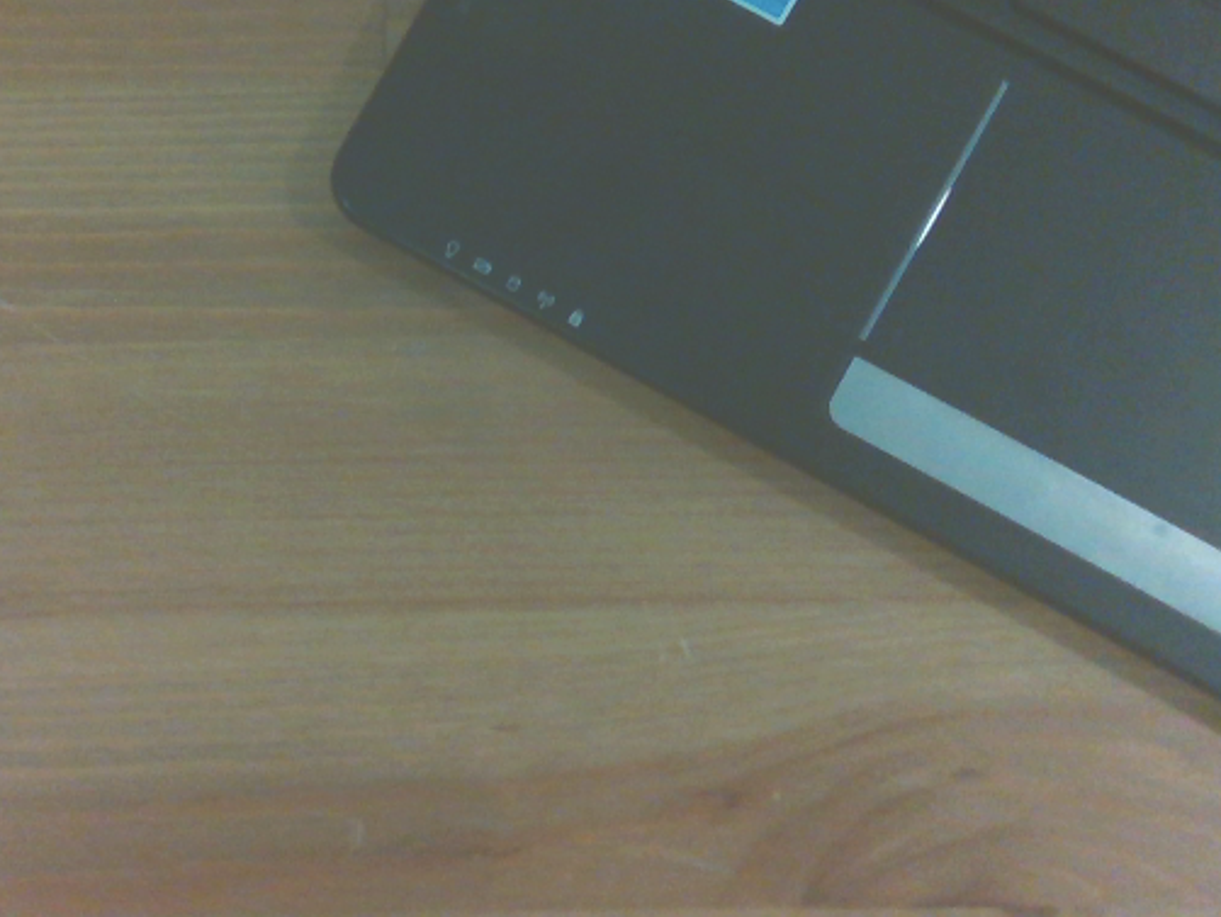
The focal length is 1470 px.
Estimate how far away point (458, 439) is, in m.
0.250
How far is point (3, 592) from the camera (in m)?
0.249
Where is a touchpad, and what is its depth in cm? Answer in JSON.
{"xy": [1078, 288], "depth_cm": 24.3}
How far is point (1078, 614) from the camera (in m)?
0.237
